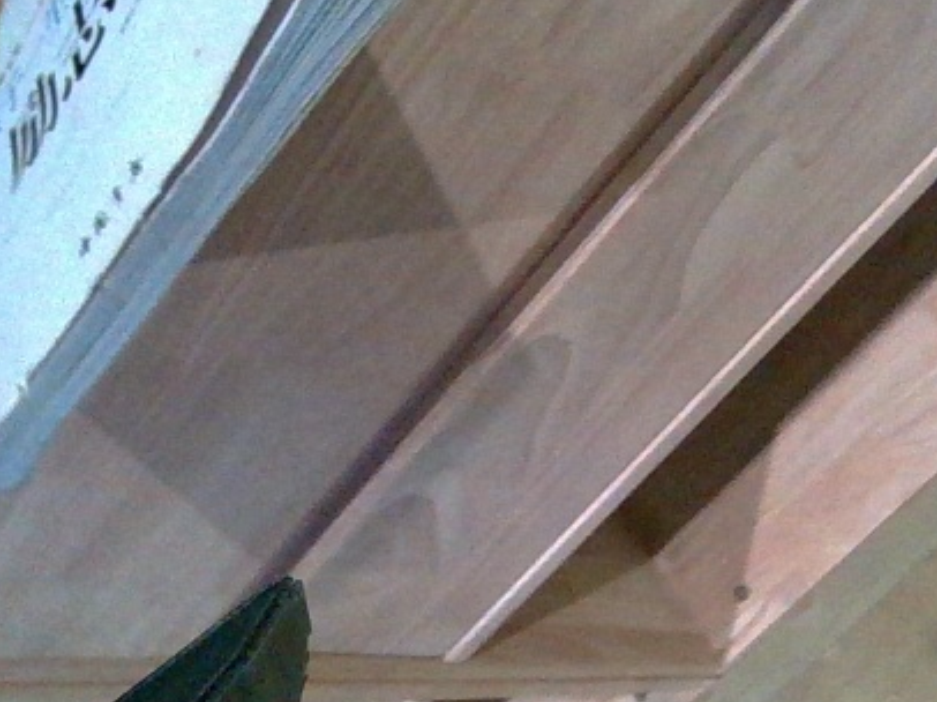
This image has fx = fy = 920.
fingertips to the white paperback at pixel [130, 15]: 18.2cm
